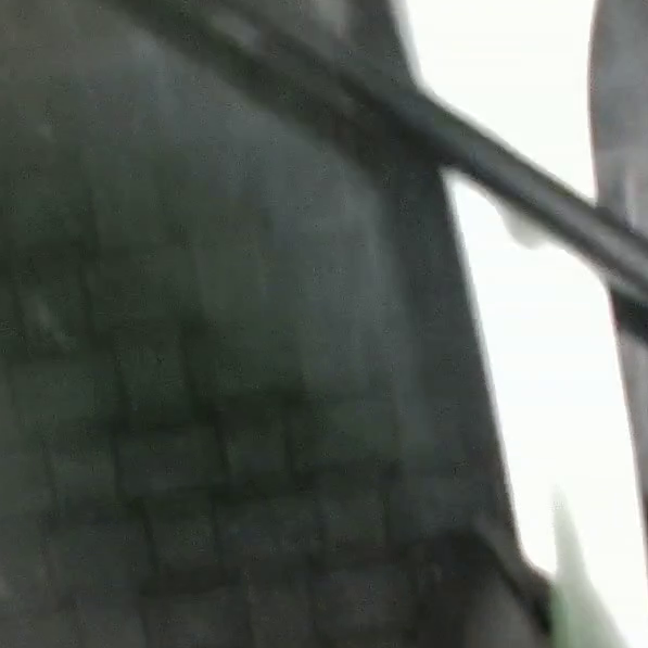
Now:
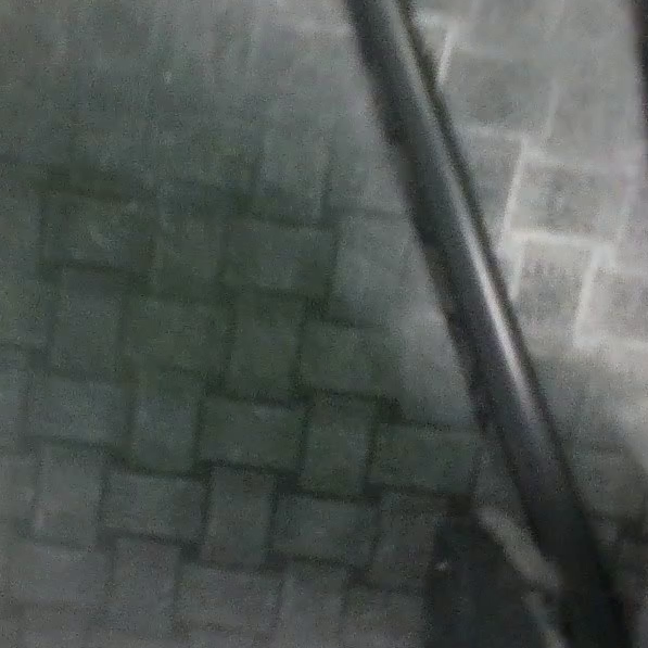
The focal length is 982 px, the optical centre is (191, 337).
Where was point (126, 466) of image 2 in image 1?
out of view
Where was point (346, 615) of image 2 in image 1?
out of view
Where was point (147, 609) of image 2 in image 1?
out of view
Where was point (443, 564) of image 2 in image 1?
on the gripper
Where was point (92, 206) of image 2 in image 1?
[210, 607]
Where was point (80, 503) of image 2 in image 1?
out of view
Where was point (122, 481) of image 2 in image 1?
out of view
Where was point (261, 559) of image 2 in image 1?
out of view
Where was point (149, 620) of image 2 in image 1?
out of view
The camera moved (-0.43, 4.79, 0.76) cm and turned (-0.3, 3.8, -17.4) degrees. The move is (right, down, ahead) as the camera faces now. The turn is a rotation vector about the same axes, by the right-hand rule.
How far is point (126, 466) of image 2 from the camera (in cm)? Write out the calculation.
In image 1: out of view, so can't triangulate
Depth: about 12.7 cm
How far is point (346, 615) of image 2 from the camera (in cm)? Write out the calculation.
In image 1: out of view, so can't triangulate
Depth: about 13.2 cm
